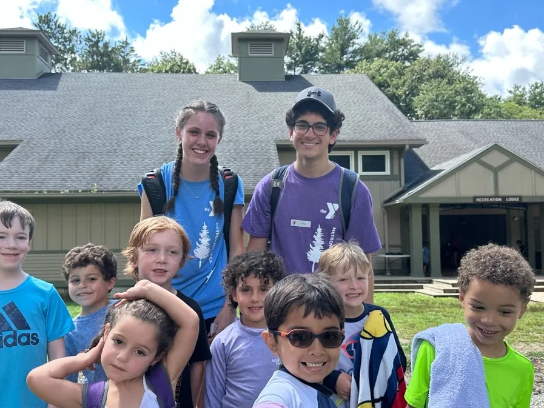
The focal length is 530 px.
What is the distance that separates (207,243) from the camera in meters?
2.85

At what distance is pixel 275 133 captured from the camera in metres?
17.6

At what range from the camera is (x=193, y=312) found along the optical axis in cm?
210

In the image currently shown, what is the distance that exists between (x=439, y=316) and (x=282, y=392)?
9023 mm

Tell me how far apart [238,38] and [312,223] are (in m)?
19.5

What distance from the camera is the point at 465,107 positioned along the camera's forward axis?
41.4 metres

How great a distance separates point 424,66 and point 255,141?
33.8m

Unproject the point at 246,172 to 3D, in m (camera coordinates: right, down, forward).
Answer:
(-0.74, -0.91, 15.33)

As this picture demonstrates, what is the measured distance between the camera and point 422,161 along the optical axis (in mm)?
19347

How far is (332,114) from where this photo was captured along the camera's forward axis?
2.79m

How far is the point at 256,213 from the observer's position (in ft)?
9.48

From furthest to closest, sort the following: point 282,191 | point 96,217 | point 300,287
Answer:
point 96,217 > point 282,191 > point 300,287

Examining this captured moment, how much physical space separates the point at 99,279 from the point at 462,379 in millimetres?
1961

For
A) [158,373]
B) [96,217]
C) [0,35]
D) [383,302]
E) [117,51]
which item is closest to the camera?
[158,373]

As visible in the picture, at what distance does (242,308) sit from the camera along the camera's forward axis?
7.78ft

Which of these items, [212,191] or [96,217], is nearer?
[212,191]

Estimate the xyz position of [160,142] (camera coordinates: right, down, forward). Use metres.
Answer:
(-3.62, -2.01, 17.21)

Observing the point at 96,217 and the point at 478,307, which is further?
the point at 96,217

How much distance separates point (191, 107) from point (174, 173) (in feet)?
1.21

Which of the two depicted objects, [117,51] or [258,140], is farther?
[117,51]

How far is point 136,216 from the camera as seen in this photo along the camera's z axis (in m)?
16.0

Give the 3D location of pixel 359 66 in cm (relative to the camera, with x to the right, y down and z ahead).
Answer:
(742, -1169, 4533)

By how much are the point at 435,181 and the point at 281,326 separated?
1478 centimetres
